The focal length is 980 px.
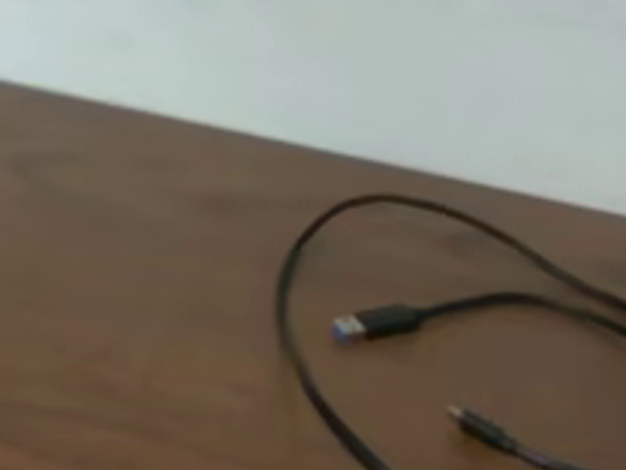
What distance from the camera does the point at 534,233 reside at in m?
0.567

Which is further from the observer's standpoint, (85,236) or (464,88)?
(464,88)

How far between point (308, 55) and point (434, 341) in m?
0.229

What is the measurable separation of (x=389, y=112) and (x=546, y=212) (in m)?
0.115

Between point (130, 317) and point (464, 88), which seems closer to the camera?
point (130, 317)

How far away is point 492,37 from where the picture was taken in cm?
58.1

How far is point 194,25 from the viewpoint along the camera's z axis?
61.2 cm

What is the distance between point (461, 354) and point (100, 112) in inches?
11.74

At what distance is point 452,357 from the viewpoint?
442 millimetres

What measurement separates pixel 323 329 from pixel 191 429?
0.310 ft

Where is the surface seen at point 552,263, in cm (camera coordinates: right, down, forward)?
(13.5, 1.6, 53.9)

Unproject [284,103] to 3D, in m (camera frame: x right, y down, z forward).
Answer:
(-0.015, -0.080, 0.623)

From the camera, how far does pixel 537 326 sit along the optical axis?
1.564ft

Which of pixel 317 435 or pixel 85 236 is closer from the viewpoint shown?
pixel 317 435

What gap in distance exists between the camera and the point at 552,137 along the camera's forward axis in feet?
1.969

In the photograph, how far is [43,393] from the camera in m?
0.387

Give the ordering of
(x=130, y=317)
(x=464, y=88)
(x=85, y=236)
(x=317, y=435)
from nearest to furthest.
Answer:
(x=317, y=435) < (x=130, y=317) < (x=85, y=236) < (x=464, y=88)

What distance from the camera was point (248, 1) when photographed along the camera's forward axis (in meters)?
0.599

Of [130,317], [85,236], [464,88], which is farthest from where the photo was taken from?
[464,88]

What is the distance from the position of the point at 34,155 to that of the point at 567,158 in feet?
1.029

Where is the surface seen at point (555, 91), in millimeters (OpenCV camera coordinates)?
(148, -87, 587)

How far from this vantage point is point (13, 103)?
0.619 metres

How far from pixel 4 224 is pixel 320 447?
0.693 ft
